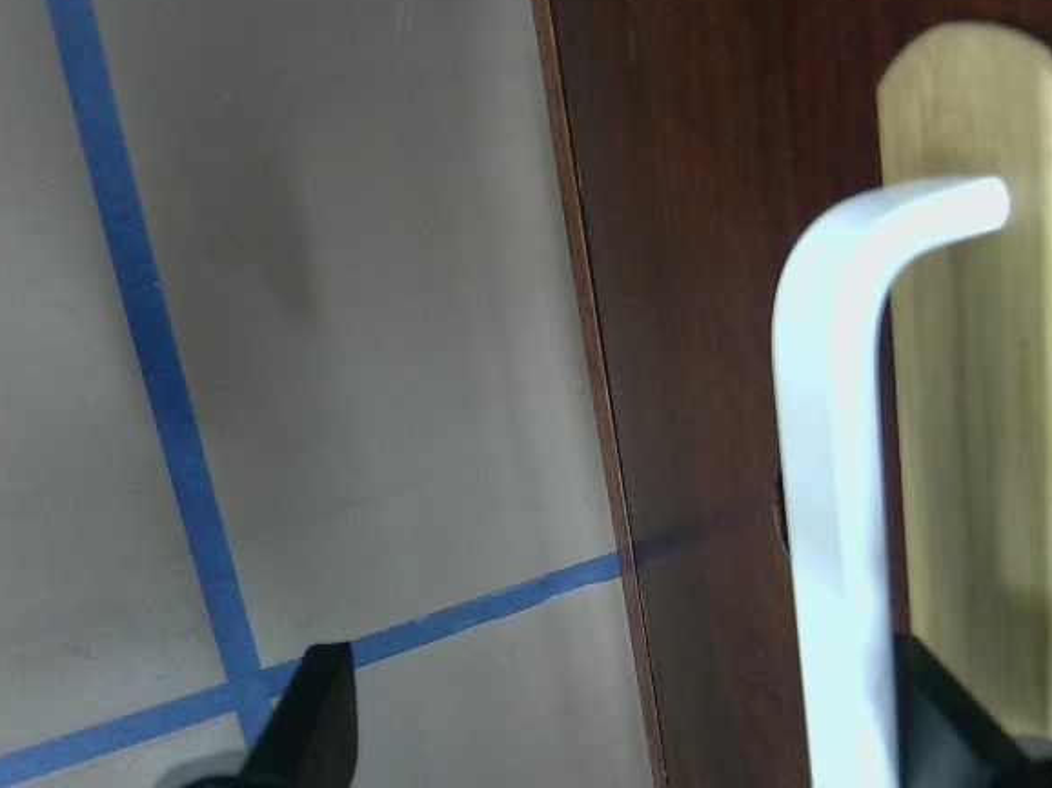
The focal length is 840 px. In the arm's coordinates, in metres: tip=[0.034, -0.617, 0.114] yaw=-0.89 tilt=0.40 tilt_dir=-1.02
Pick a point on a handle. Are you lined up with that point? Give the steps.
Handle: at (845, 264)
Where the gripper would land: (437, 482)
Error right in the image ≈ 0.014 m
Error up in the image ≈ 0.076 m
Image right, in the arm's axes = (cos(yaw), sin(yaw)) = (cos(-0.89), sin(-0.89)) = (0.629, -0.777)
Image up, in the arm's axes = (-sin(yaw), cos(yaw)) = (0.777, 0.629)
Move = error right · image right + error up · image up = 0.014 · (0.629, -0.777) + 0.076 · (0.777, 0.629) = (0.068, 0.037) m
New position = tip + move = (0.034, -0.617) + (0.068, 0.037) = (0.102, -0.580) m
Distance to move = √(0.068² + 0.037²) = 0.077 m
Lined up (within 0.02 m)? 0.077 ≥ 0.02, so no
